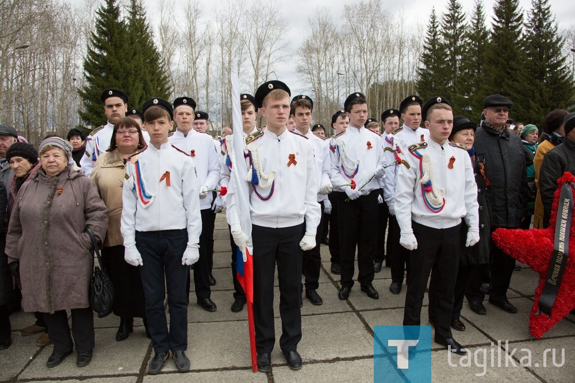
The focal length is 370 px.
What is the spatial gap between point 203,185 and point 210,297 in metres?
1.52

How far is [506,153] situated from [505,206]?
1.91 feet

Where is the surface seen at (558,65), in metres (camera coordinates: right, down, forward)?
(18.11, -8.43, 24.97)

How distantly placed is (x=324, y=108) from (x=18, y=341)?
132 ft

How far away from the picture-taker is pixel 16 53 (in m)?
25.3

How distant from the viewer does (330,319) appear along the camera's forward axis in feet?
13.2

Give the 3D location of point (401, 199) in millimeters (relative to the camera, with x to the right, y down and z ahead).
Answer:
(1043, 71, 3434)

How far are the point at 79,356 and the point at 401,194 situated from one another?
321cm

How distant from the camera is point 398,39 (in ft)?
128

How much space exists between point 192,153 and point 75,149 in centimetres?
344

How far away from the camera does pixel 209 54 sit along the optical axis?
35.5 meters

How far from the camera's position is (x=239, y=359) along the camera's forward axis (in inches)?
129

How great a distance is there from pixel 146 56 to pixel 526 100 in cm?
2635

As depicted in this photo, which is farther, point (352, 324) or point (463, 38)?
point (463, 38)

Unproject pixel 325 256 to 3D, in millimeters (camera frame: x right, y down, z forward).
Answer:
(658, 1140, 6527)

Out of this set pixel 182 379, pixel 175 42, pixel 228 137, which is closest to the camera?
pixel 182 379

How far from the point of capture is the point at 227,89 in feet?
120

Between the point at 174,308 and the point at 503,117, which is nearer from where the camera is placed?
the point at 174,308

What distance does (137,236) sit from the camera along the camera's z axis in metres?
3.19

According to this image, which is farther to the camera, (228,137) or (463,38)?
(463,38)

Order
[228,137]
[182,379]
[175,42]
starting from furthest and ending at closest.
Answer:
1. [175,42]
2. [228,137]
3. [182,379]

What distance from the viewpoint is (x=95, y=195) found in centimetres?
336

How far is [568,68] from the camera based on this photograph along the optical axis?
2489 cm
